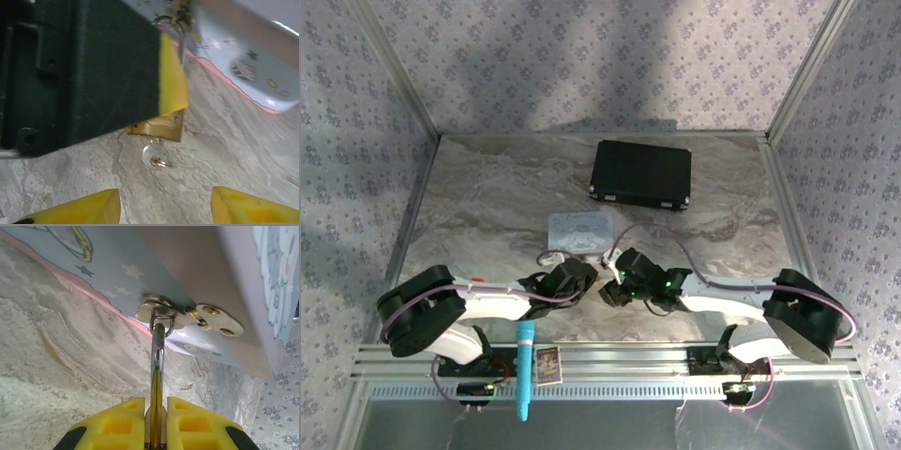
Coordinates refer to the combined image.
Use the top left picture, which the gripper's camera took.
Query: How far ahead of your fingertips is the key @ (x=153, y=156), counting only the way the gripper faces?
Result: approx. 52 mm
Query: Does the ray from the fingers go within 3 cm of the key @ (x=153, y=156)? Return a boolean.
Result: true
